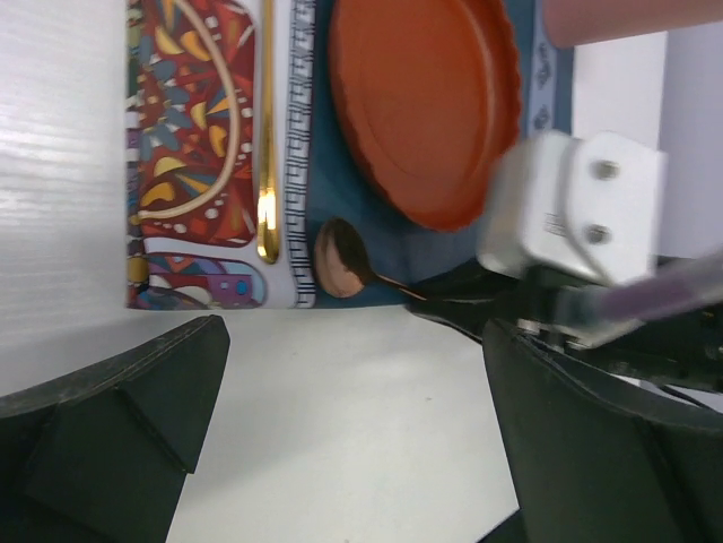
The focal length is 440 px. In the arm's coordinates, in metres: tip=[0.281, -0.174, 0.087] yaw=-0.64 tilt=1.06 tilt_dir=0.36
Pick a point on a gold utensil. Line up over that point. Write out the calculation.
Gold utensil: at (269, 229)
Going straight down, the gripper lands at: (258, 305)
Error right in the image ≈ 0.010 m
Error up in the image ≈ 0.034 m
Image right, in the arm's axes = (cos(yaw), sin(yaw)) = (cos(-0.64), sin(-0.64)) = (0.802, -0.597)
Image up, in the arm's axes = (-sin(yaw), cos(yaw)) = (0.597, 0.802)
Move = error right · image right + error up · image up = 0.010 · (0.802, -0.597) + 0.034 · (0.597, 0.802) = (0.028, 0.021) m
New position = tip + move = (0.281, -0.174) + (0.028, 0.021) = (0.309, -0.153) m
Length of the move = √(0.028² + 0.021²) = 0.035 m
Lined up before the move (within 0.02 m)? 0.035 ≥ 0.02, so no
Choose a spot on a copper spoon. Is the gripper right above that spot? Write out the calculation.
Copper spoon: at (342, 265)
Going straight down, the gripper lands at: (258, 305)
Error right in the image ≈ 0.050 m
Error up in the image ≈ 0.016 m
Image right, in the arm's axes = (cos(yaw), sin(yaw)) = (cos(-0.64), sin(-0.64)) = (0.802, -0.597)
Image up, in the arm's axes = (-sin(yaw), cos(yaw)) = (0.597, 0.802)
Move = error right · image right + error up · image up = 0.050 · (0.802, -0.597) + 0.016 · (0.597, 0.802) = (0.050, -0.017) m
New position = tip + move = (0.281, -0.174) + (0.050, -0.017) = (0.331, -0.191) m
Length of the move = √(0.050² + (-0.017)²) = 0.053 m
Lined up (within 0.02 m)? 0.053 ≥ 0.02, so no
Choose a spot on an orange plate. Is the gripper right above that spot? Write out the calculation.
Orange plate: at (425, 76)
Going straight down, the gripper lands at: (258, 305)
Error right in the image ≈ 0.126 m
Error up in the image ≈ 0.135 m
Image right, in the arm's axes = (cos(yaw), sin(yaw)) = (cos(-0.64), sin(-0.64)) = (0.802, -0.597)
Image up, in the arm's axes = (-sin(yaw), cos(yaw)) = (0.597, 0.802)
Move = error right · image right + error up · image up = 0.126 · (0.802, -0.597) + 0.135 · (0.597, 0.802) = (0.182, 0.033) m
New position = tip + move = (0.281, -0.174) + (0.182, 0.033) = (0.463, -0.141) m
Length of the move = √(0.182² + 0.033²) = 0.185 m
Lined up (within 0.02 m)? 0.185 ≥ 0.02, so no
